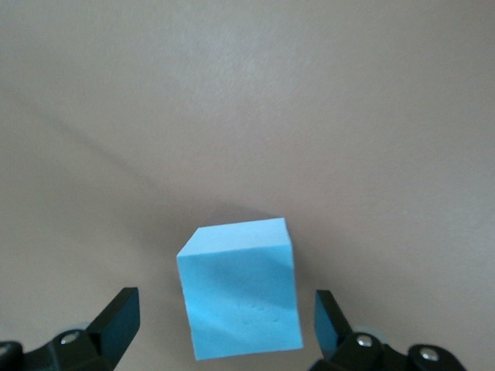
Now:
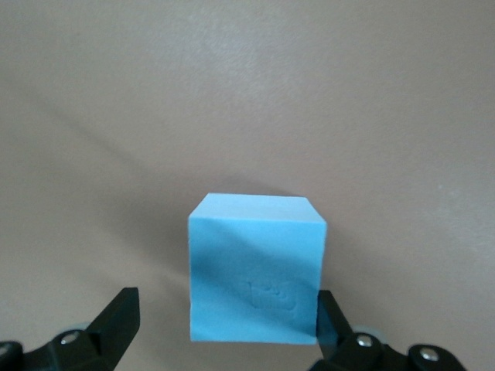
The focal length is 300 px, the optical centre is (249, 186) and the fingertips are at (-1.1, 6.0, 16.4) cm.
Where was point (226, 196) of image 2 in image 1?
[212, 229]
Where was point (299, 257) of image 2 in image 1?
[273, 276]
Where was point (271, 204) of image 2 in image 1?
[252, 230]
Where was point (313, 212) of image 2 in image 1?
[284, 234]
